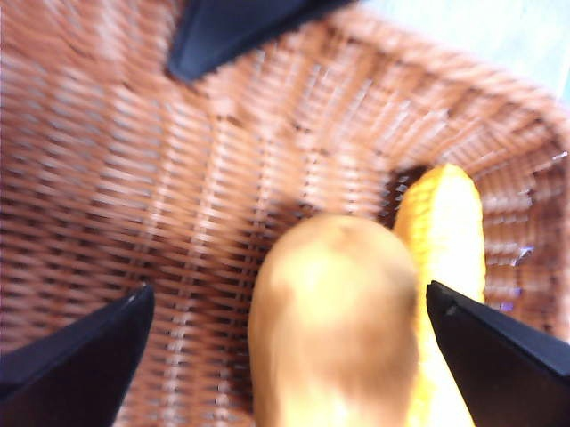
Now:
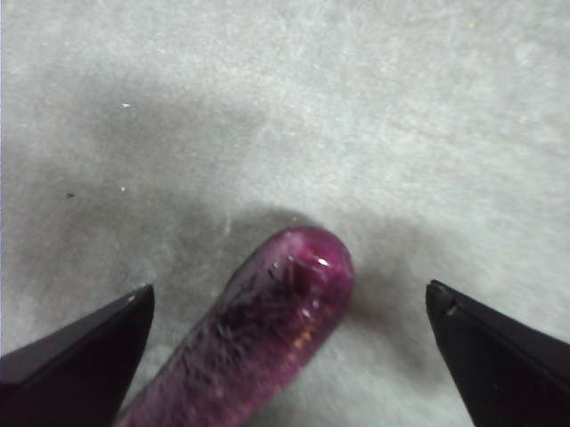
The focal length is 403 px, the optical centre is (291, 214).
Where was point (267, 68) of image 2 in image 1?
out of view
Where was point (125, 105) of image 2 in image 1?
out of view
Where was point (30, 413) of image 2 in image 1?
on the gripper
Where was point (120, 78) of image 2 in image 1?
out of view
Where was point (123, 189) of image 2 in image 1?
out of view
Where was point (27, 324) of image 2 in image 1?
out of view
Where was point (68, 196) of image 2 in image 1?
out of view
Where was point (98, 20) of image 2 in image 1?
out of view
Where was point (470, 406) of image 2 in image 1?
on the gripper
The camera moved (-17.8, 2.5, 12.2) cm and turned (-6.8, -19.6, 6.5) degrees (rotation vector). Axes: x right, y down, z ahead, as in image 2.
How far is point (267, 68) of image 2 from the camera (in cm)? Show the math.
Same point in image 1: out of view, so can't triangulate
Estimated depth: about 19.7 cm
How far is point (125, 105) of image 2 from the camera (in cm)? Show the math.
Same point in image 1: out of view, so can't triangulate
Estimated depth: about 21.4 cm
